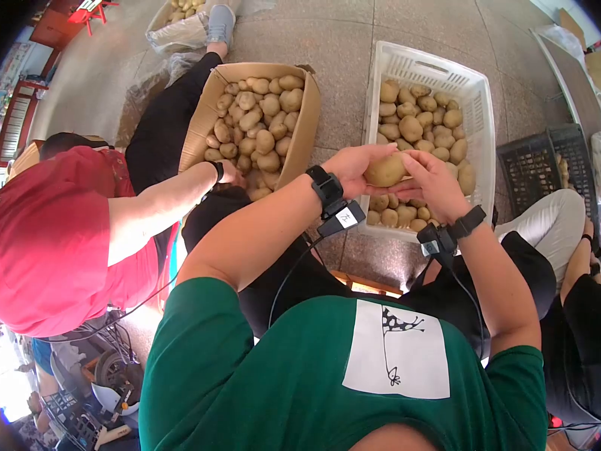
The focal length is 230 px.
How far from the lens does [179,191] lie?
0.394 meters

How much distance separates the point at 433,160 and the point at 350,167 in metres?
0.135

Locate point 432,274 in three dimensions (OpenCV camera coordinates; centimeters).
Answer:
(37.6, 13.9, 57.4)

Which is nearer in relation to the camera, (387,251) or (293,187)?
(293,187)

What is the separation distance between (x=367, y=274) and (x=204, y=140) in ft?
2.169

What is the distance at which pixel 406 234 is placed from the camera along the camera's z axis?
1.396 feet

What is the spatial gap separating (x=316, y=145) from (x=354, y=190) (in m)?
0.406

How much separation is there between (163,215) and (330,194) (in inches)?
11.53

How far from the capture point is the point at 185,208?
1.350ft

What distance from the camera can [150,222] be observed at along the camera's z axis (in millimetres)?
342

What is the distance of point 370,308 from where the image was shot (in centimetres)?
27.2

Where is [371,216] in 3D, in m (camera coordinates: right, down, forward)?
(0.154, -0.020, 0.486)

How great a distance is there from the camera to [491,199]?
38.6 centimetres

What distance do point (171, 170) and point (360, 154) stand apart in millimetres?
491

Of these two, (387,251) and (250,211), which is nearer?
(250,211)

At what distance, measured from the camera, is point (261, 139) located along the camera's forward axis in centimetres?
54.2

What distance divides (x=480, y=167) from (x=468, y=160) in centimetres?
5.9

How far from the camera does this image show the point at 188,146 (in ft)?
1.890

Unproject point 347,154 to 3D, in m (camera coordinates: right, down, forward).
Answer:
(0.064, -0.099, 0.306)

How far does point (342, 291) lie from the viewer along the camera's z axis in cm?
44.9
